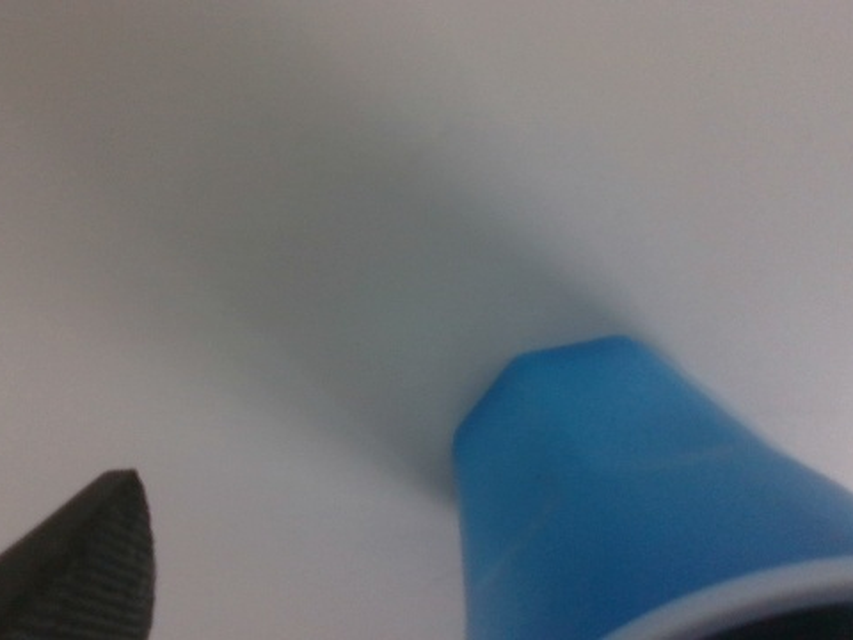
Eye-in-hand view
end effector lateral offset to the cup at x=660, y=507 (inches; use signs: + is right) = +1.4
